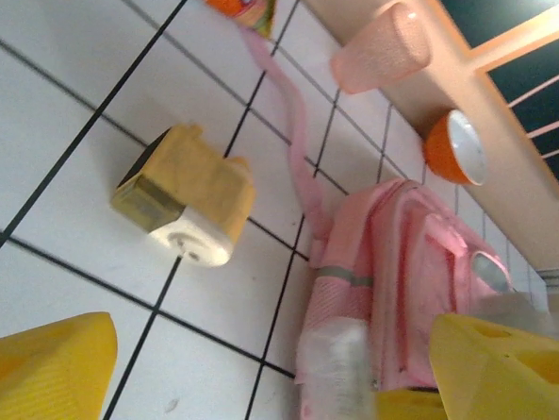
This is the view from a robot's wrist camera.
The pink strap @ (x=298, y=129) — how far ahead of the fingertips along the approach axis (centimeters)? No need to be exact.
31 centimeters.
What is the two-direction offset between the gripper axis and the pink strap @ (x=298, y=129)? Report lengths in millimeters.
Right 31 millimeters, then down 40 millimeters.
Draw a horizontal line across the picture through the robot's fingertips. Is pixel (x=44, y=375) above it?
No.
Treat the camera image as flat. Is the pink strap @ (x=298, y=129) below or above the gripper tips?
Above.
